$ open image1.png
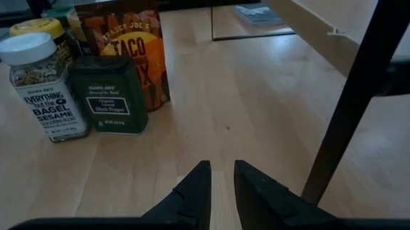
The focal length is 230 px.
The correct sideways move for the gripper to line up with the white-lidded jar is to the left.
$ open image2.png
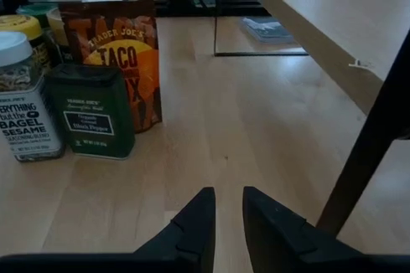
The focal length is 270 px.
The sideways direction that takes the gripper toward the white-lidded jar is left.
